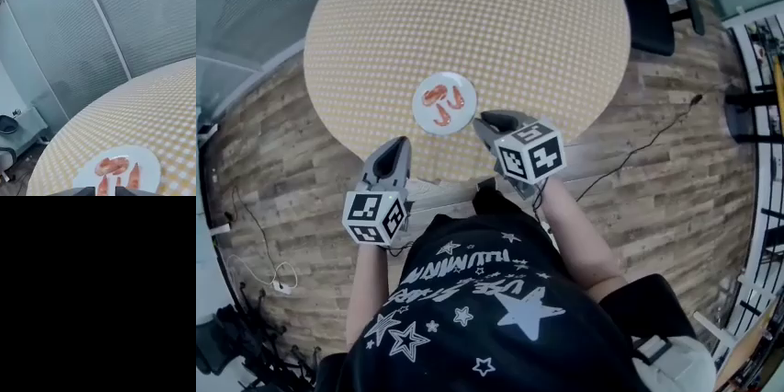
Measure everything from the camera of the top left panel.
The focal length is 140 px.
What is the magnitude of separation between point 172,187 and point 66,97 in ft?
5.31

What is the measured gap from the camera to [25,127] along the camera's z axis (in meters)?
2.14

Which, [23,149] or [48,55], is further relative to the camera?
[23,149]

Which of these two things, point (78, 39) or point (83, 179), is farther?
point (78, 39)

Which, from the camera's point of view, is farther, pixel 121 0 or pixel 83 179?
pixel 121 0

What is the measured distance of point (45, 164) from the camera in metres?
0.36

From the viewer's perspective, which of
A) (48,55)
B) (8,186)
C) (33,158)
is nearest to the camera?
(48,55)

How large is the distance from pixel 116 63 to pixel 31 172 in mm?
1880

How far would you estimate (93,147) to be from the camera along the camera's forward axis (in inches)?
13.16

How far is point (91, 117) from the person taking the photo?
0.55m

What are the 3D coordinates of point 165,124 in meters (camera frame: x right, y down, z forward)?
(0.147, 0.055, 0.286)

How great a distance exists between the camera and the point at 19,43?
1750 millimetres

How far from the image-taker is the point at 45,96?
6.401 feet

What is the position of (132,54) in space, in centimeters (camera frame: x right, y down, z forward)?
(25.1, -32.0, 101.8)

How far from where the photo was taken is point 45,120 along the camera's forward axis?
7.675 ft

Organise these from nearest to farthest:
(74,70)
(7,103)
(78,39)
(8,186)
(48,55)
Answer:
(78,39), (74,70), (48,55), (8,186), (7,103)

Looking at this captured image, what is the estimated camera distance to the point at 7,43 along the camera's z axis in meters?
1.93

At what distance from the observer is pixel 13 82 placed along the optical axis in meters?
2.36

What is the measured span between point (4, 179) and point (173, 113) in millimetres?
2719

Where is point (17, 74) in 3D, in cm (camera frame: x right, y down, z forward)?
(-130.2, -40.4, 215.4)

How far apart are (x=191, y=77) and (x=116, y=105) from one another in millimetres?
297

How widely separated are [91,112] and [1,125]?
193.6cm

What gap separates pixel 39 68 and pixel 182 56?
1579 mm
